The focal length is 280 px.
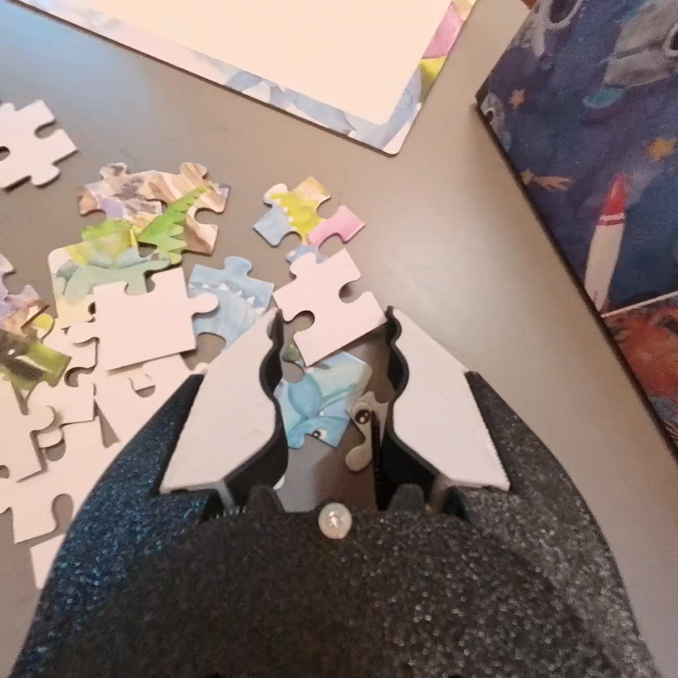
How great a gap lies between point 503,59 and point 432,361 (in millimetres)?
181

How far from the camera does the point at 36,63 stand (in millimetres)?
184

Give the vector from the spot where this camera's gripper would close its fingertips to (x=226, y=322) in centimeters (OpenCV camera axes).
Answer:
(-6.0, 0.6, 0.1)

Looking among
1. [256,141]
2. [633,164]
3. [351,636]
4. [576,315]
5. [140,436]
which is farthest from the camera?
[256,141]

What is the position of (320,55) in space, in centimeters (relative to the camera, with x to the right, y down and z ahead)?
(-1.2, -18.4, 18.4)

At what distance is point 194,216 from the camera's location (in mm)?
165

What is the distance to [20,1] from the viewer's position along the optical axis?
7.58 inches

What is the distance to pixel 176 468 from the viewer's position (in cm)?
6.4

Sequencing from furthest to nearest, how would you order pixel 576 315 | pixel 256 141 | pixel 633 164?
pixel 256 141
pixel 576 315
pixel 633 164

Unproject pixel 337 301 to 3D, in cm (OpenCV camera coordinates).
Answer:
(-0.1, -2.0, 15.4)

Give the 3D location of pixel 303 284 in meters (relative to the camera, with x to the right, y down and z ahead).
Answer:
(-0.020, -0.030, 0.157)

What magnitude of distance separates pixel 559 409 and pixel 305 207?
0.175 m

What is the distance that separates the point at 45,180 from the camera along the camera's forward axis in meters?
0.168

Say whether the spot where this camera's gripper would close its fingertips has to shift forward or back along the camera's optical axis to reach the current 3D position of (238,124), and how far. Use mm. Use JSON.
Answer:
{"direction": "forward", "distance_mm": 24}

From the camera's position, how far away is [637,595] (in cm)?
13.0

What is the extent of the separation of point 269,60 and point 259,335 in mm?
194

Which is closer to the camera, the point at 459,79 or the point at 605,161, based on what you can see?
the point at 605,161

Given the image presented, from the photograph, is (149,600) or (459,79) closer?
(149,600)

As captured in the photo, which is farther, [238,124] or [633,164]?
[238,124]

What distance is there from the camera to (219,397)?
0.271 ft

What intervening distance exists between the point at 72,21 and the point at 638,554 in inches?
17.67

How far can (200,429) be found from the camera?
7.3 cm

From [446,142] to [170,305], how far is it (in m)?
0.188

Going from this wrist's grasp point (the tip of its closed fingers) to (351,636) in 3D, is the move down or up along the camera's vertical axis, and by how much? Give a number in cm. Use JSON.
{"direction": "down", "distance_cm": 5.6}

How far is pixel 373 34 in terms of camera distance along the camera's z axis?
18.8 centimetres

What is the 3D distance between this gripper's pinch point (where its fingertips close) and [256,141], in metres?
0.119

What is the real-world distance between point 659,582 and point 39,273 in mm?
349
